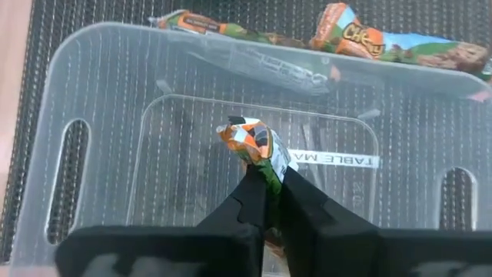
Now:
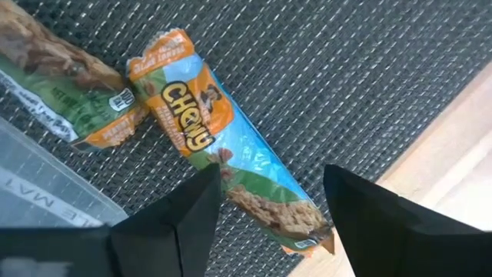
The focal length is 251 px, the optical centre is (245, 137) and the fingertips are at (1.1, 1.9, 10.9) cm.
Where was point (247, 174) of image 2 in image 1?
[419, 47]
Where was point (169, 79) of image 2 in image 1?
[343, 27]
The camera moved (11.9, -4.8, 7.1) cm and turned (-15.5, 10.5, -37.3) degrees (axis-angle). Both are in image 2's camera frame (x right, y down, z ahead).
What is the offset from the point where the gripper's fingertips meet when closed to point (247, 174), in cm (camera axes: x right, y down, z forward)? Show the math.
Match in image 1: (419, 47)
Lens distortion: small
With the camera's turn undone = (419, 47) rotated by (15.5, -10.5, 37.3) degrees = (407, 94)
Disparity in x = 407 - 247 = 160 px
Pixels from centre = 407 - 245 = 162 px
Depth = (focal length × move right - pixels from centre × move ahead) / disparity = (251 × 11.9 - 162 × 7.1) / 160 = (2986.9 - 1150.2) / 160 = 1836.7 / 160 = 11.5 cm
Right of the camera = (x - centre x) × depth / focal length = (247 - 245) × 11.5 / 251 = 0.1 cm
Down from the camera = (y - centre y) × depth / focal length = (174 - 137) × 11.5 / 251 = 1.7 cm
Offset = (right, down, depth) - fingertips = (0.1, 1.7, 11.5) - (1.1, 1.9, 10.9) = (-1.0, -0.2, 0.6) cm
Between the fingers? maybe
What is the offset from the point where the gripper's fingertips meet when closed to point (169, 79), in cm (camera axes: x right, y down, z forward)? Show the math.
Match in image 1: (343, 27)
Lens distortion: small
With the camera's turn undone = (343, 27) rotated by (15.5, -10.5, 37.3) degrees = (373, 29)
Disparity in x = 373 - 169 = 204 px
Pixels from centre = 373 - 245 = 128 px
Depth = (focal length × move right - pixels from centre × move ahead) / disparity = (251 × 11.9 - 128 × 7.1) / 204 = (2986.9 - 908.8) / 204 = 2078.1 / 204 = 10.2 cm
Right of the camera = (x - centre x) × depth / focal length = (169 - 245) × 10.2 / 251 = -3.1 cm
Down from the camera = (y - centre y) × depth / focal length = (79 - 137) × 10.2 / 251 = -2.4 cm
Offset = (right, down, depth) - fingertips = (-3.1, -2.4, 10.2) - (1.1, 1.9, 10.9) = (-4.2, -4.3, -0.7) cm
Between the fingers? no
